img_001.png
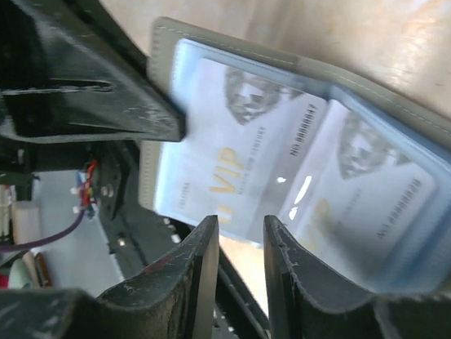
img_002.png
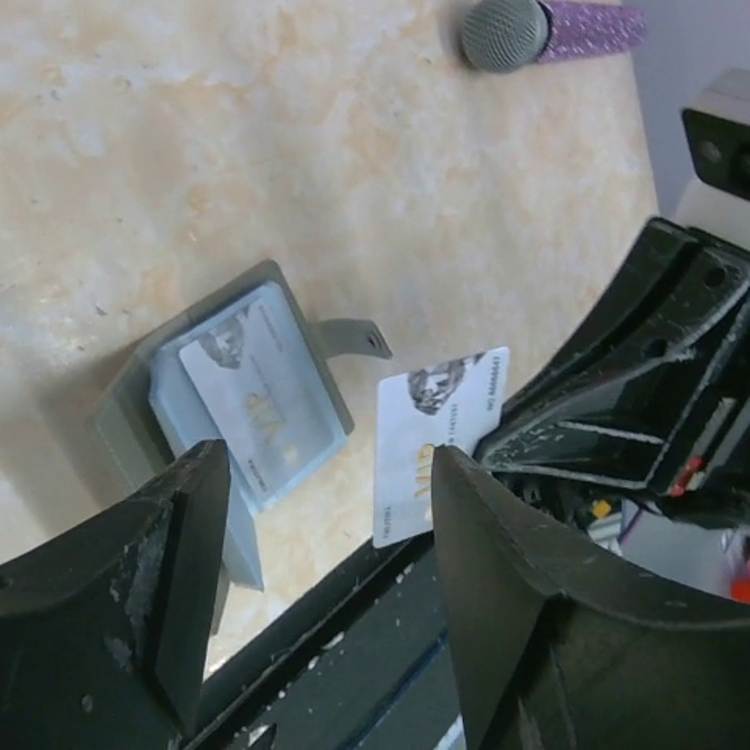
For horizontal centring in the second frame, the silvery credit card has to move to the right.
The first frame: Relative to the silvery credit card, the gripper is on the left.
